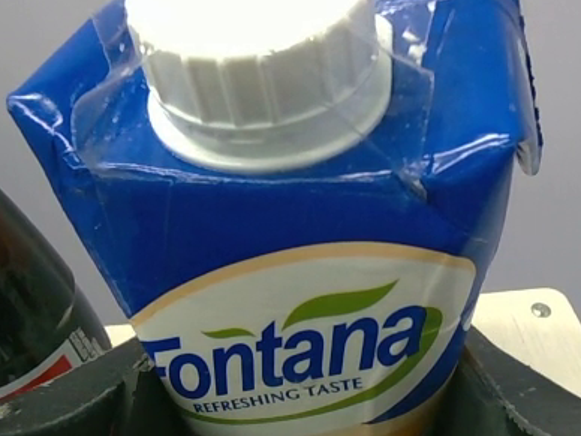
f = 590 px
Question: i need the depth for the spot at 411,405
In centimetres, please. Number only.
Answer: 9.5

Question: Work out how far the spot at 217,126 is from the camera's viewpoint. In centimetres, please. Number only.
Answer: 6.7

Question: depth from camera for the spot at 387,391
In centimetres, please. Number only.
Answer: 9.0

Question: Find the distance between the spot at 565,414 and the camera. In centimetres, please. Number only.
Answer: 7.2

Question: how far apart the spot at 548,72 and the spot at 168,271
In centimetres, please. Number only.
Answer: 36.4

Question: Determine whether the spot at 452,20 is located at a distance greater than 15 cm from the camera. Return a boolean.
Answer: False

